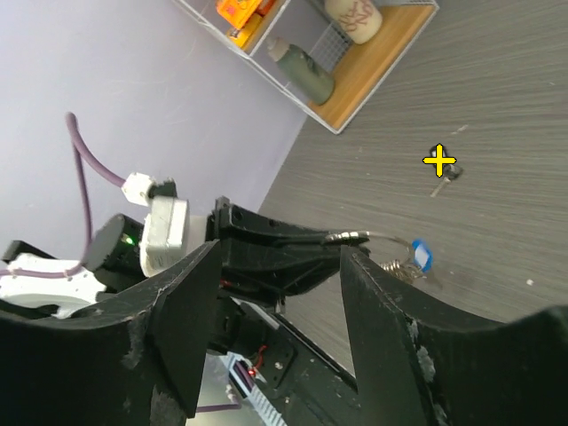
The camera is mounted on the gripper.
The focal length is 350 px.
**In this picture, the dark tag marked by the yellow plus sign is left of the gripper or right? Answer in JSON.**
{"answer": "right"}

